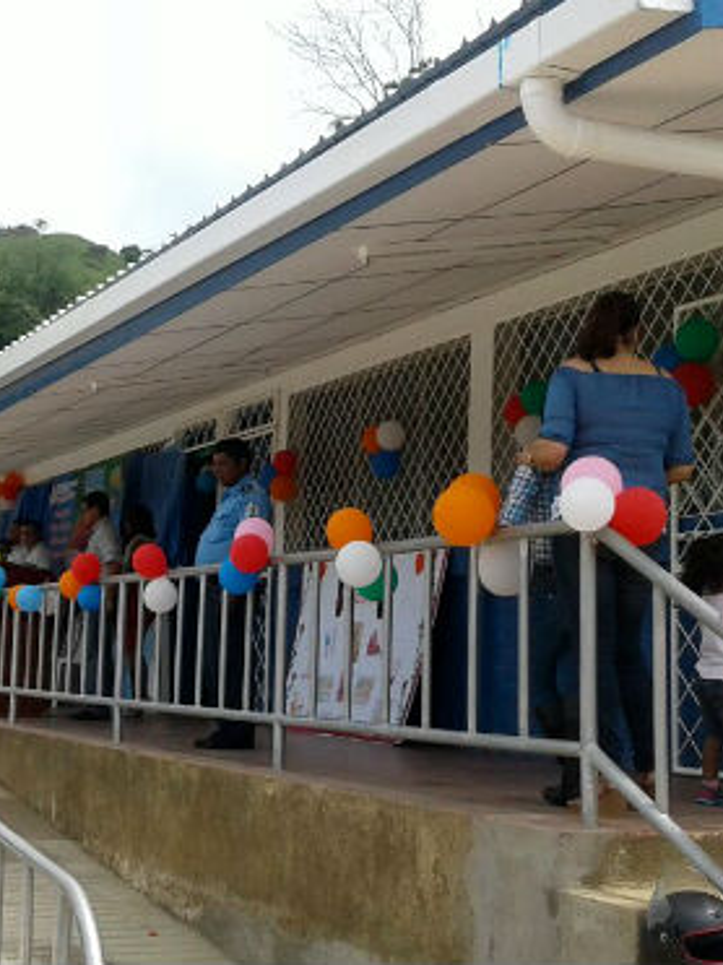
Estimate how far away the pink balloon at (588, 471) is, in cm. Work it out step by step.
Edges: (561, 476), (623, 484)
Physical size ≈ 16.1 cm
Size in the image = √((623 − 561)² + (484 − 476)²) = 63 px
Focal length ≈ 1570 px
Distance = focal length × physical size / size in the image = 1570 × 16.1 / 63 = 401.2 cm
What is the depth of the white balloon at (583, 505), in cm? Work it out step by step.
Edges: (556, 505), (615, 505)
Physical size ≈ 14.6 cm
Size in the image = 615 − 556 = 59 px
Distance = focal length × physical size / size in the image = 1570 × 14.6 / 59 = 388.5 cm
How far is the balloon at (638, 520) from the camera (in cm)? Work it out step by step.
Edges: (638, 486), (638, 548)
Physical size ≈ 15.6 cm
Size in the image = 548 − 486 = 62 px
Distance = focal length × physical size / size in the image = 1570 × 15.6 / 62 = 395.0 cm
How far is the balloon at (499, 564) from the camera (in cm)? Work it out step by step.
Edges: (499, 539), (499, 597)
Physical size ≈ 16.6 cm
Size in the image = 597 − 539 = 58 px
Distance = focal length × physical size / size in the image = 1570 × 16.6 / 58 = 449.3 cm
